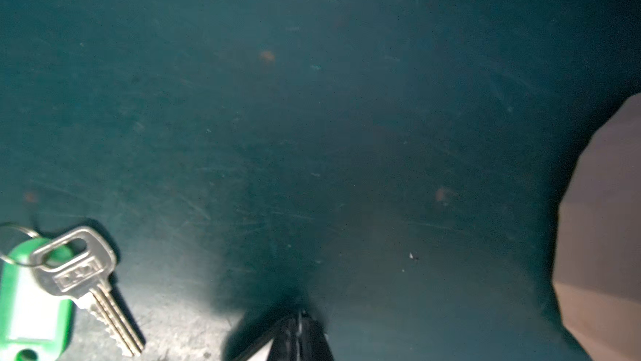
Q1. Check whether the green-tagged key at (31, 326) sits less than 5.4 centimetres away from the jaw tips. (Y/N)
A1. N.

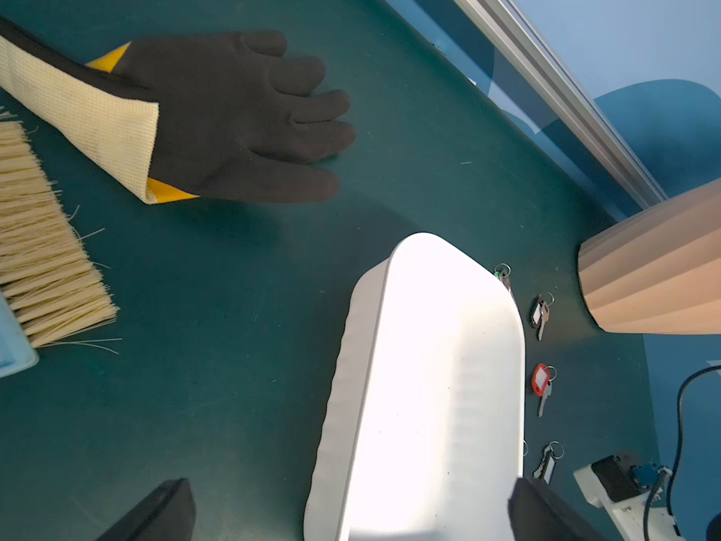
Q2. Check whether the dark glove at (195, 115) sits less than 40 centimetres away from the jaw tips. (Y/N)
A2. Y.

